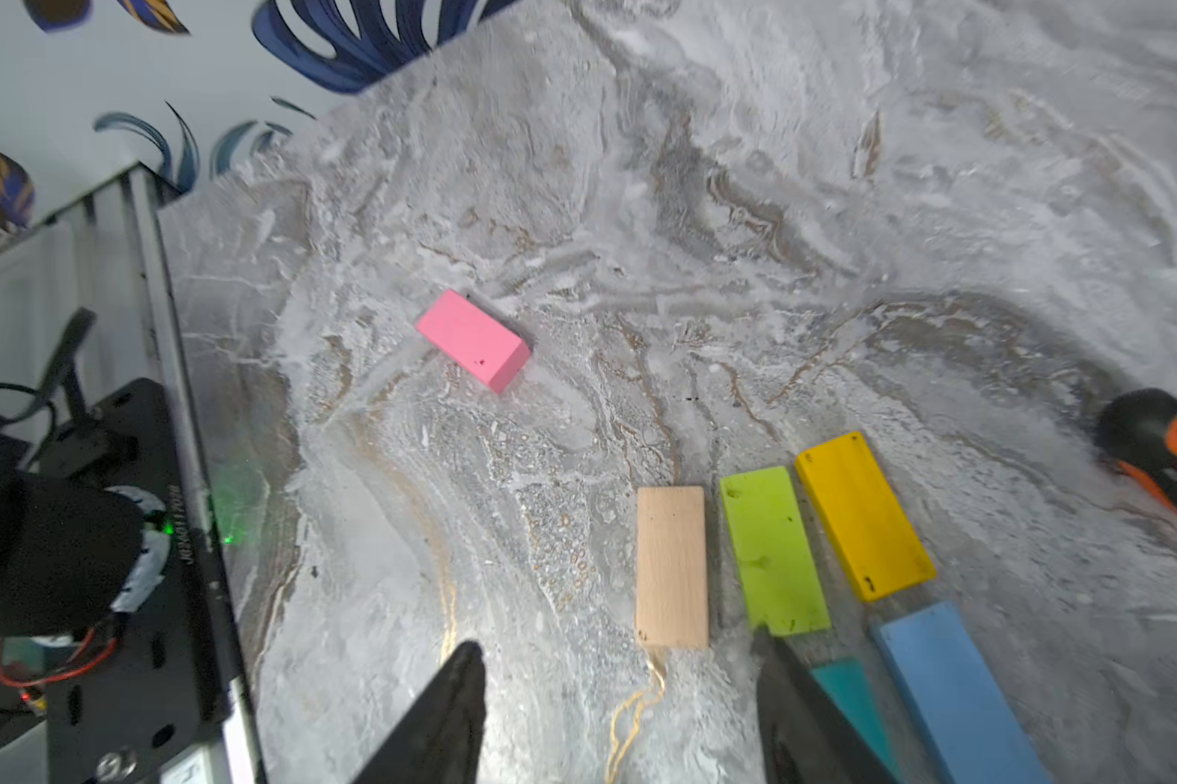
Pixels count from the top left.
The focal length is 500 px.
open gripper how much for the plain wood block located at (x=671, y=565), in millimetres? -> 30 mm.
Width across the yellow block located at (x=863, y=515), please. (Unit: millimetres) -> 32 mm.
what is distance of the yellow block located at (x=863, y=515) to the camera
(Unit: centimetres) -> 20 cm.
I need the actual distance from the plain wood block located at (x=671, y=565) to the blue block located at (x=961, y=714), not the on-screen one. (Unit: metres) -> 0.11 m.
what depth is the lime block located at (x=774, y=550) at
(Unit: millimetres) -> 204 mm.
